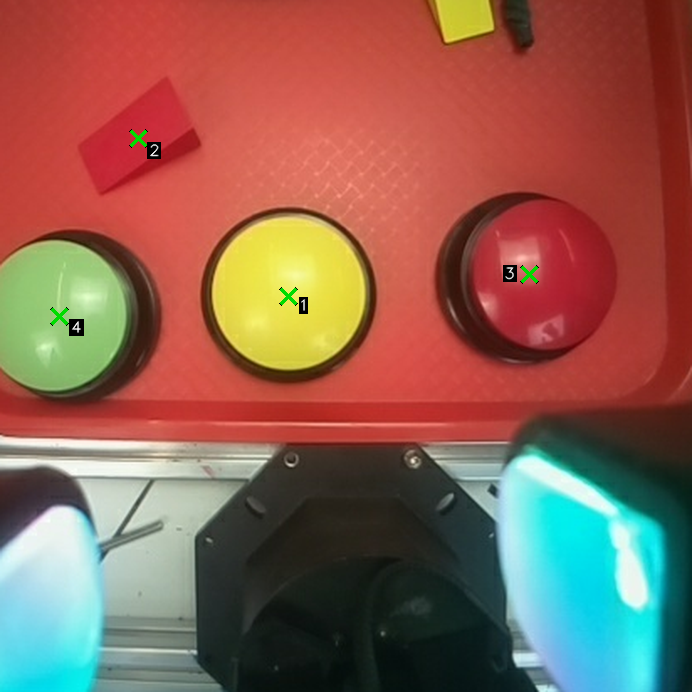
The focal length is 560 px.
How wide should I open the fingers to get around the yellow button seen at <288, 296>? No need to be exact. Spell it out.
Three inches.
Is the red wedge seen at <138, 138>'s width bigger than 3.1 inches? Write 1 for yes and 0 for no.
0
